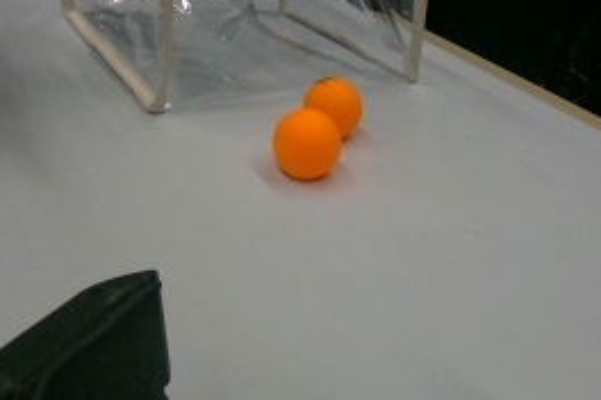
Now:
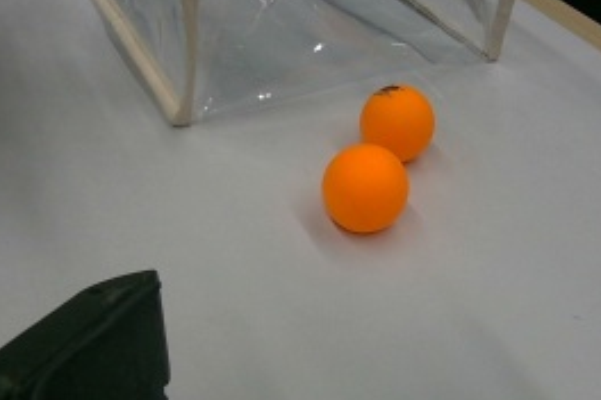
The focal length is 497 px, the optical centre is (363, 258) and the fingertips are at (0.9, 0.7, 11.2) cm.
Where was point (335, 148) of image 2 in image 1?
[282, 115]
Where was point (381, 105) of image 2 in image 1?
[319, 89]
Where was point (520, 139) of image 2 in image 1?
[434, 130]
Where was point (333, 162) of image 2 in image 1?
[281, 121]
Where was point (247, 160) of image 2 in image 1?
[211, 135]
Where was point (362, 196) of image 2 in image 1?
[305, 143]
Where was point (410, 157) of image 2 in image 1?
[344, 135]
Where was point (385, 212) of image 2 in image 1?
[324, 159]
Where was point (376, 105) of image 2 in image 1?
[316, 90]
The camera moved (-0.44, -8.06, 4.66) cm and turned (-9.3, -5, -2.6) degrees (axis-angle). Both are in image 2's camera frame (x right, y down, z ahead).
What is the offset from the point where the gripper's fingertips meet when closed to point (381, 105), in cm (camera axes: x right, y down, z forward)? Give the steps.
In image 1: (319, 89)
Lens distortion: small
Corrected for the turn = (319, 89) rotated by (9.3, 5, 2.6) degrees = (371, -7)
Parallax in y = -7 - 105 = -112 px
Pixels from centre = -7 - 258 = -265 px
Depth = (focal length × move down - pixels from centre × move ahead) / parallax = (497 × (-8.06) - (-265) × 4.66) / (-112) = (-4005.82 - (-1234.9)) / (-112) = -2770.92 / (-112) = 24.7 cm
Right of the camera = (x - centre x) × depth / focal length = (381 - 363) × 24.7 / 497 = 0.9 cm
Down from the camera = (y - centre y) × depth / focal length = (105 - 258) × 24.7 / 497 = -7.6 cm
From the fingertips = (right, down, depth) - fingertips = (0.9, -7.6, 24.7) - (0.9, 0.7, 11.2) = (0.0, -8.3, 13.5) cm
Is that point where the fingertips would close? no
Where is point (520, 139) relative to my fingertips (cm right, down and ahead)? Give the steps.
In image 1: (434, 130)
Lens distortion: small
Corrected for the turn = (434, 130) rotated by (9.3, 5, 2.6) degrees = (493, 41)
Parallax in y = 41 - 139 = -98 px
Pixels from centre = 41 - 258 = -217 px
Depth = (focal length × move down - pixels from centre × move ahead) / parallax = (497 × (-8.06) - (-217) × 4.66) / (-98) = (-4005.82 - (-1011.22)) / (-98) = -2994.6 / (-98) = 30.6 cm
Right of the camera = (x - centre x) × depth / focal length = (520 - 363) × 30.6 / 497 = 9.7 cm
Down from the camera = (y - centre y) × depth / focal length = (139 - 258) × 30.6 / 497 = -7.3 cm
From the fingertips = (right, down, depth) - fingertips = (9.7, -7.3, 30.6) - (0.9, 0.7, 11.2) = (8.8, -8.0, 19.4) cm
Is that point where the fingertips would close? no
